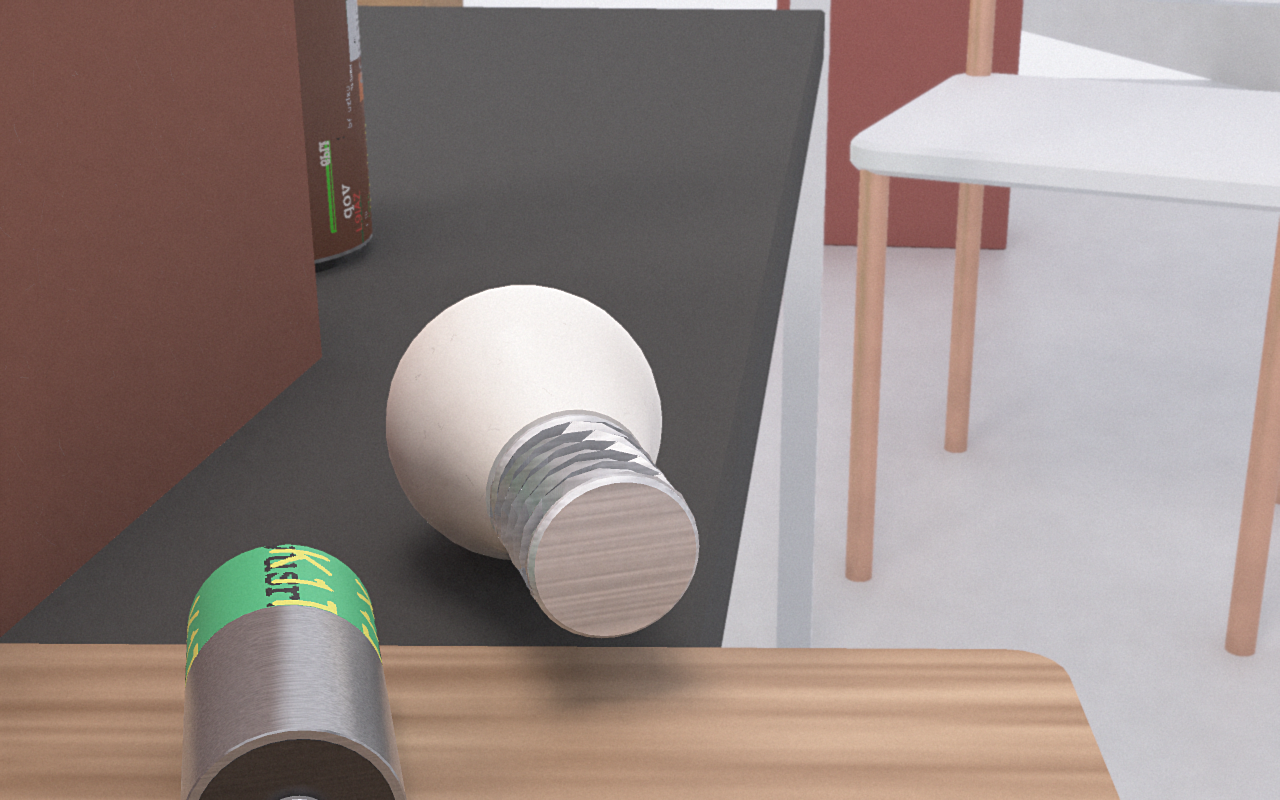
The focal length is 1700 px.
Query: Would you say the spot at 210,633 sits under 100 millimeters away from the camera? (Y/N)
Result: N
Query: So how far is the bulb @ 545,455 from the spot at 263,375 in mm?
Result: 134
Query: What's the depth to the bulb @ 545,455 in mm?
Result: 247
